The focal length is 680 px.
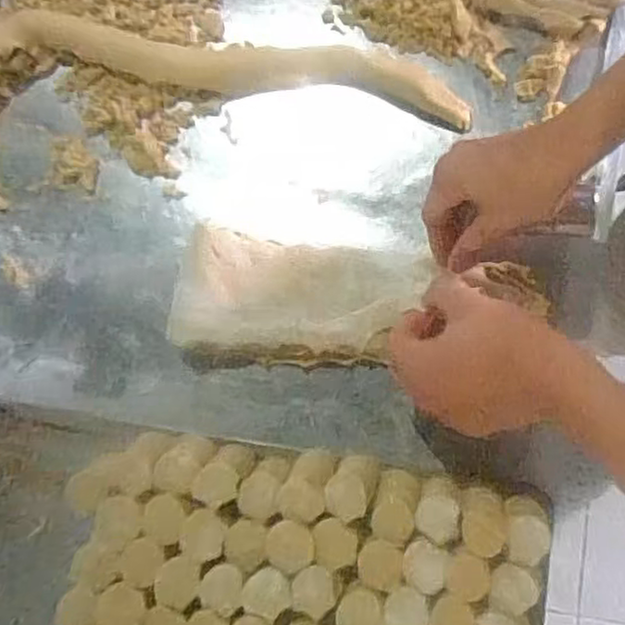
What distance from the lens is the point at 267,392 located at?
55.8 centimetres

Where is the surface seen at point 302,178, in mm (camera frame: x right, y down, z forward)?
(-8, -118, 585)

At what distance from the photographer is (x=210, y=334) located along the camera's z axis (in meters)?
0.540

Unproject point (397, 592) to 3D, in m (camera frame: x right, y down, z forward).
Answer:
(0.059, 0.183, 0.472)

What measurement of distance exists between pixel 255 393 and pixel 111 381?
11.3 cm

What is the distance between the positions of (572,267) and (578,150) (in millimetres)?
156

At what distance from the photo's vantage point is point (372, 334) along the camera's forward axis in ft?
1.708

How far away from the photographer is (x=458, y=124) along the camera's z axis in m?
0.559

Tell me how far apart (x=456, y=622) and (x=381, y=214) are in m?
0.307

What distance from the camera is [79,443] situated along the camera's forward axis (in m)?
0.565

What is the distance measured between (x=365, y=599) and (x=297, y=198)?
0.311 m

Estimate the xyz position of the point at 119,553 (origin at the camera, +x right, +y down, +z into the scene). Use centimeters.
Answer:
(-12.7, 16.0, 51.3)

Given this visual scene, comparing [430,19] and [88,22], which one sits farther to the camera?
[88,22]

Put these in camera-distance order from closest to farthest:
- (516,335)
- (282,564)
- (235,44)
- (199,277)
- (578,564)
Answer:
(516,335) → (282,564) → (199,277) → (235,44) → (578,564)

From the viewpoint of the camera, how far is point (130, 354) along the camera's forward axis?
22.74 inches

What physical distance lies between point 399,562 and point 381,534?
0.021 m

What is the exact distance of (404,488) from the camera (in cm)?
48.9

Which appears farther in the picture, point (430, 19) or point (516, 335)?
point (430, 19)

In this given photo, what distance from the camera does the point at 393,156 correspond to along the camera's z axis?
22.40 inches

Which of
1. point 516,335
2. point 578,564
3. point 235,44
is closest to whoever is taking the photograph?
point 516,335

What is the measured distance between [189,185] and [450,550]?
36.0 cm

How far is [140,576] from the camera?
1.663ft

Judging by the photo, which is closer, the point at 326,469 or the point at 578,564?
the point at 326,469
